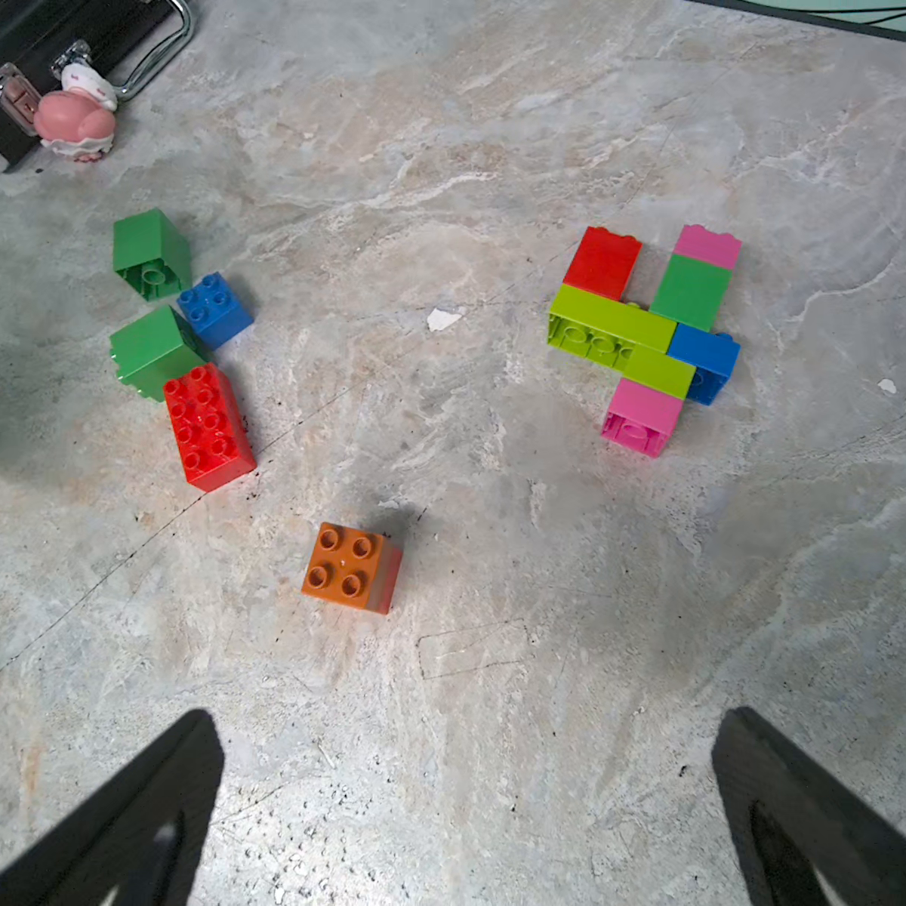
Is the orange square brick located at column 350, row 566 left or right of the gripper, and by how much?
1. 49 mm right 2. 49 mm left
2. 49 mm left
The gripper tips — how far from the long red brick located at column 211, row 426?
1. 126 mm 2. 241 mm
2. 241 mm
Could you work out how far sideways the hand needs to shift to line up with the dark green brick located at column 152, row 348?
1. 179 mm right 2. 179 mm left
2. 179 mm left
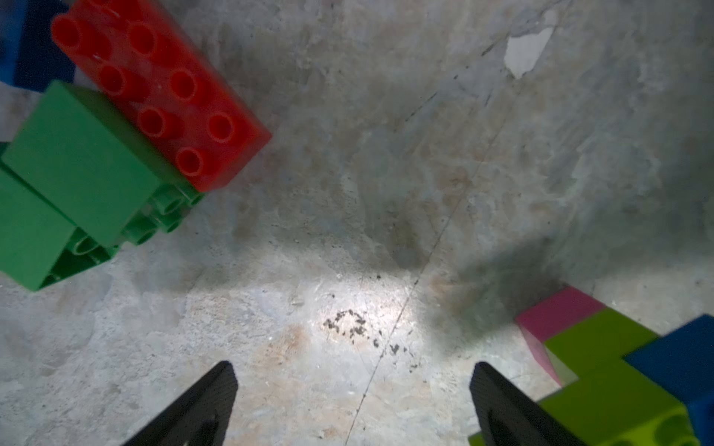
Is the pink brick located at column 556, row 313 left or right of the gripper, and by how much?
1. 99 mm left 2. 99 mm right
2. 99 mm right
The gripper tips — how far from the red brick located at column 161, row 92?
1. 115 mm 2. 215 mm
1. 115 mm
